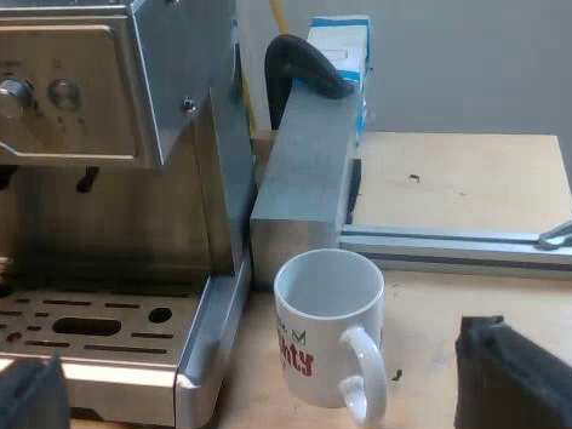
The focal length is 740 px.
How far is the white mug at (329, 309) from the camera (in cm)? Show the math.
Actual span: about 12.1 cm
Endpoints: (328, 249), (332, 406)
Span in pixels = sqrt((332 - 328)^2 + (406 - 249)^2) = 157 px
Depth = focal length * actual span / span in pixels = 740 * 12.1 / 157 = 57.0 cm
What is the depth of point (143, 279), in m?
0.63
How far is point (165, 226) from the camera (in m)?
0.62
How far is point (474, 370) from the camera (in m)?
0.10
